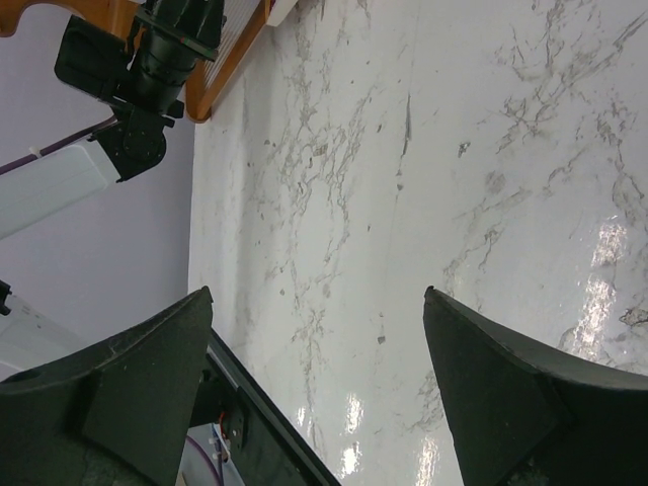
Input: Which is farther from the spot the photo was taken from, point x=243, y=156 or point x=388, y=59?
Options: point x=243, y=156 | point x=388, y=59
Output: point x=243, y=156
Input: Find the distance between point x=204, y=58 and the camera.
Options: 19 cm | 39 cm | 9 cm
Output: 39 cm
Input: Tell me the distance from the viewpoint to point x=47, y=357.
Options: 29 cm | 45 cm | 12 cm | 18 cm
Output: 45 cm
